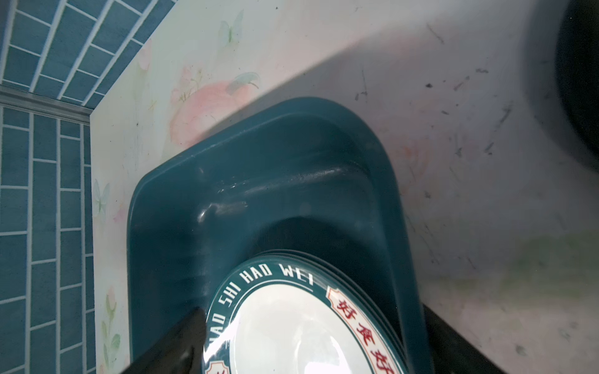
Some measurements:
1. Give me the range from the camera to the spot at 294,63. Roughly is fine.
19 cm
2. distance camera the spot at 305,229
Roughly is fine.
17 cm
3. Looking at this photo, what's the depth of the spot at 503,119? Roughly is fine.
12 cm
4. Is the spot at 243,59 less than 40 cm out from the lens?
Yes
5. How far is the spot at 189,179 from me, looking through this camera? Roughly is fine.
19 cm
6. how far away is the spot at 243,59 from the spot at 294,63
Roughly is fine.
7 cm
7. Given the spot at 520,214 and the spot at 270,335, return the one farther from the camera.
The spot at 270,335
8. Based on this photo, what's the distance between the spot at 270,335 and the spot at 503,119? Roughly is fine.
20 cm
